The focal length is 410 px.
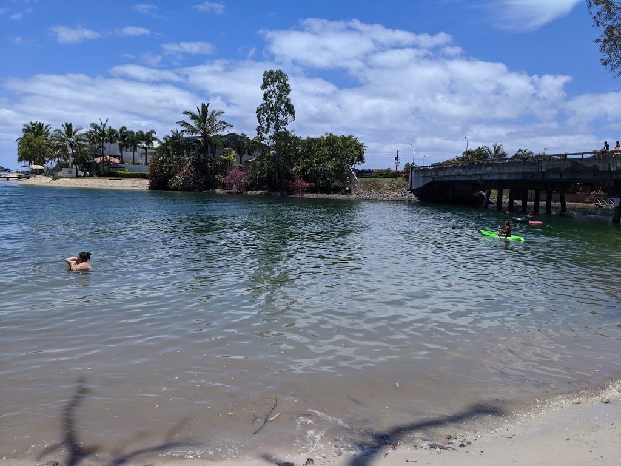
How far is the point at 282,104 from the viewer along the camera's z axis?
69.5 m

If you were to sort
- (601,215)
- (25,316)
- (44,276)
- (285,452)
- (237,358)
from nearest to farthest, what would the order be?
(285,452)
(237,358)
(25,316)
(44,276)
(601,215)

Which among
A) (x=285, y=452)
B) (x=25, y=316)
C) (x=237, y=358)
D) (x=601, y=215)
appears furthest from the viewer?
(x=601, y=215)

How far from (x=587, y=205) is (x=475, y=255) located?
6162 centimetres

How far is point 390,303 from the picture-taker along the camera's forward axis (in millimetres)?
11148

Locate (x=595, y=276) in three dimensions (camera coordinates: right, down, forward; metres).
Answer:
(11.01, 1.70, 15.74)

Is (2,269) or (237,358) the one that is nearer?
(237,358)

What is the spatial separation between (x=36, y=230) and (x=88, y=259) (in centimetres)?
1196

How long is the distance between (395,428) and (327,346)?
293 cm

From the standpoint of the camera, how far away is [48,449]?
4789 millimetres

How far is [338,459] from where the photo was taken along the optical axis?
469cm

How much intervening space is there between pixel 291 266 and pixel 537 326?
8678mm

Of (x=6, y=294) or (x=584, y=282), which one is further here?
(x=584, y=282)

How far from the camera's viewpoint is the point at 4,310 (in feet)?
32.0

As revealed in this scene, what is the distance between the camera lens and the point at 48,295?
11086 millimetres

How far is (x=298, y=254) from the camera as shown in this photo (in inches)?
733

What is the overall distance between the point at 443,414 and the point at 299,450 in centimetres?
225

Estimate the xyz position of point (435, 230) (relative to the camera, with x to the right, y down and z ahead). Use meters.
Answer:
(9.32, -0.20, 30.50)

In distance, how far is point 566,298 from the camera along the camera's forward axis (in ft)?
40.9

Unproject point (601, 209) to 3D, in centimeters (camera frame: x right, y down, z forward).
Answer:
(4510, -371, 6312)

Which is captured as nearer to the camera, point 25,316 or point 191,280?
point 25,316

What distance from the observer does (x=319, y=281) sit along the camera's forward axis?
13.5 meters

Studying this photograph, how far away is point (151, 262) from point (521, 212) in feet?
159
